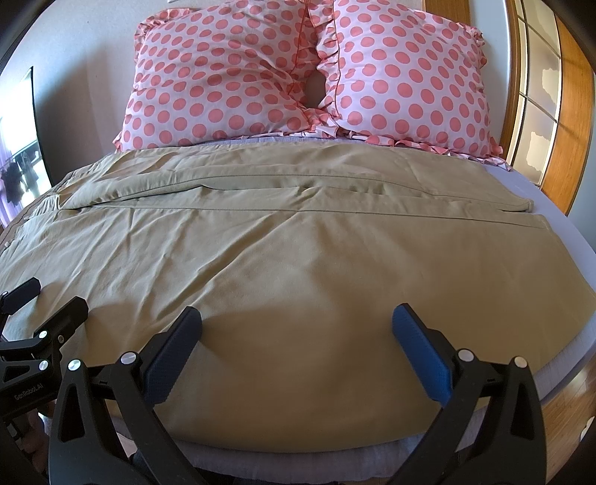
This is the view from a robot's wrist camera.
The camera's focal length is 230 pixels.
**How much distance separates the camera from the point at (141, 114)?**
From the lens, the point at (141, 114) is about 34.2 centimeters away.

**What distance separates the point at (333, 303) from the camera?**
Looking through the camera, the point at (333, 303) is about 12.4 centimeters away.

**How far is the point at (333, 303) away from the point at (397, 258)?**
In the real scene, the point at (333, 303) and the point at (397, 258) are separated by 6.0 centimeters, point to point.

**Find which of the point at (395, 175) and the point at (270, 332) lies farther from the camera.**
When the point at (395, 175) and the point at (270, 332) are compared by camera distance, the farther is the point at (395, 175).

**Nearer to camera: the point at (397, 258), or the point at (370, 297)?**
Of the two, the point at (397, 258) and the point at (370, 297), the one nearest the camera is the point at (370, 297).

